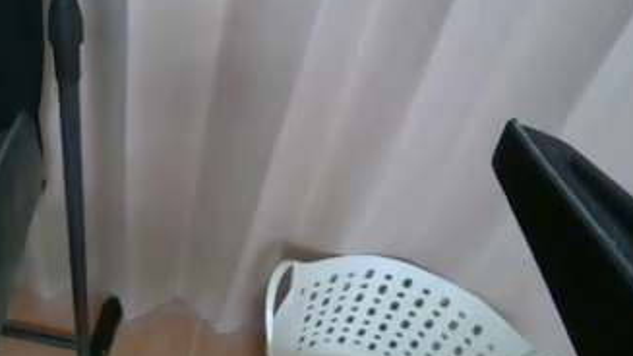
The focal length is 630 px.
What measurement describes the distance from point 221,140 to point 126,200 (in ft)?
0.618

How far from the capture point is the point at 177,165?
0.970 m

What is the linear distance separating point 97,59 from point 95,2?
8.1 centimetres

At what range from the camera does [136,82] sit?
2.620ft

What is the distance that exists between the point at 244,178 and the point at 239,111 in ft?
0.374

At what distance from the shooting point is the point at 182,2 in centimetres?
76.8

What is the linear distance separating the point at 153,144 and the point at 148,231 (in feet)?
0.670

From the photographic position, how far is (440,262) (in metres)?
1.044

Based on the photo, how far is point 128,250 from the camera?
1061 millimetres

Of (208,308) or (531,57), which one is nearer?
(531,57)

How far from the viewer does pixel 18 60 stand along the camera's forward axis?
644mm

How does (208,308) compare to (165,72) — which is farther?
(208,308)

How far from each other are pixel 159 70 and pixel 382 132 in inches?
12.21

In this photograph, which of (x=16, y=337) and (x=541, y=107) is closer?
(x=541, y=107)

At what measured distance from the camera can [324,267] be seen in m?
1.022

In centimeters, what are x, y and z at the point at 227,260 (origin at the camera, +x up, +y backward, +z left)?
(-14.2, -106.5, 15.6)

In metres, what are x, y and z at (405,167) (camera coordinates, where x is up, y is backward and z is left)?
(0.015, -0.896, -0.119)

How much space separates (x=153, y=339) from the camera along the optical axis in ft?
3.923

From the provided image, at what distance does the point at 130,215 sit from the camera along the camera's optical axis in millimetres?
996

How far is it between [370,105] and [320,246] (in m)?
0.304

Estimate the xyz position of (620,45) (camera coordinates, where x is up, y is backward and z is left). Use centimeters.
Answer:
(14.7, -74.0, -33.1)
